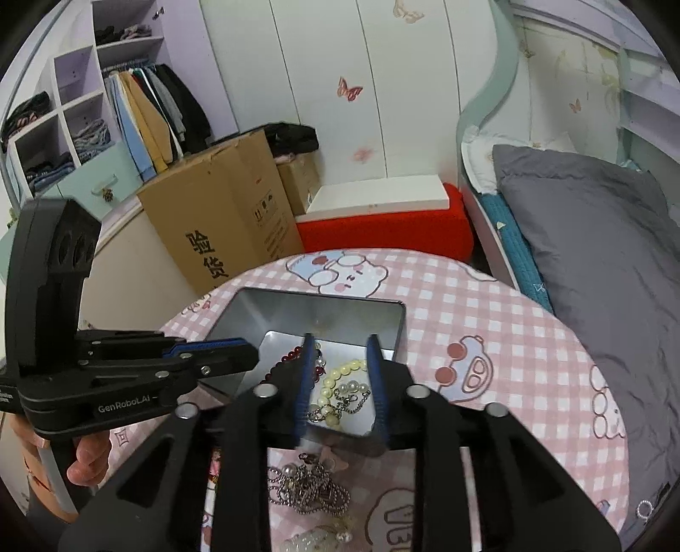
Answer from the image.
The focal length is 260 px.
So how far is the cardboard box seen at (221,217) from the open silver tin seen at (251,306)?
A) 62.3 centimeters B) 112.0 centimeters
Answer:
A)
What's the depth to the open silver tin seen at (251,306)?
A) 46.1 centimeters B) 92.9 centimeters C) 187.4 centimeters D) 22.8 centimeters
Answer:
D)
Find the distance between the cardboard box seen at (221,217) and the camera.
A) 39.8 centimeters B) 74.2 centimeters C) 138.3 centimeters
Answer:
B)
